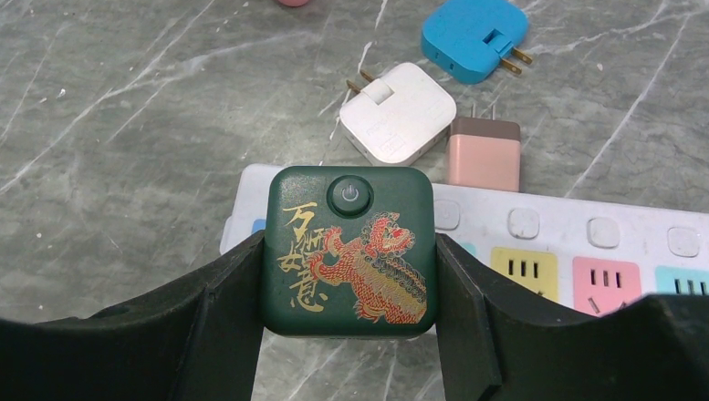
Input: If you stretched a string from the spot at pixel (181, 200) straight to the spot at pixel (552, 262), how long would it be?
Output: Approximately 22.0 cm.
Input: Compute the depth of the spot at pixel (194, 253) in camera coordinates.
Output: Approximately 24.2 cm.
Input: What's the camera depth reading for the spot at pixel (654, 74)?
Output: Approximately 26.5 cm.
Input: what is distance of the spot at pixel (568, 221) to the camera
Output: Approximately 20.5 cm.
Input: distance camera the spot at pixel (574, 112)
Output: Approximately 25.8 cm.
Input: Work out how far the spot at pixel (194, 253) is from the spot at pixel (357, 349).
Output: Approximately 11.2 cm.
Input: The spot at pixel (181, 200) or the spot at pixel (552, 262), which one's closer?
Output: The spot at pixel (552, 262).
